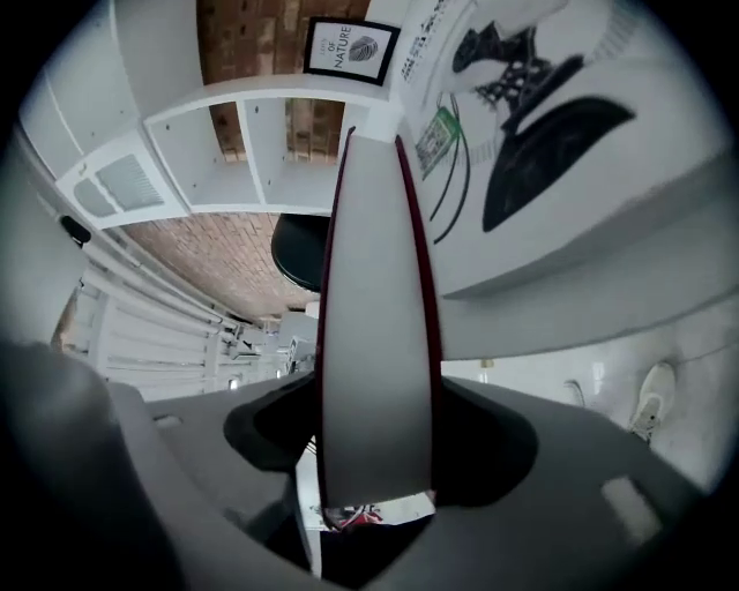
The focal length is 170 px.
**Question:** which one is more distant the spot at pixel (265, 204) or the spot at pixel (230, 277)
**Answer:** The spot at pixel (230, 277), by depth.

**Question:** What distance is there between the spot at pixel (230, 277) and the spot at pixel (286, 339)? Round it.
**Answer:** Roughly 1.1 metres in a straight line.

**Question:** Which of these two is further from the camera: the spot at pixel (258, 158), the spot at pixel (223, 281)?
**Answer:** The spot at pixel (223, 281) is further away.

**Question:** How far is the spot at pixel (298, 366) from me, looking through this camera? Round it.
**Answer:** Maybe 0.2 metres.

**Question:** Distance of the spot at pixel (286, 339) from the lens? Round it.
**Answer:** I'd say 2.1 metres.

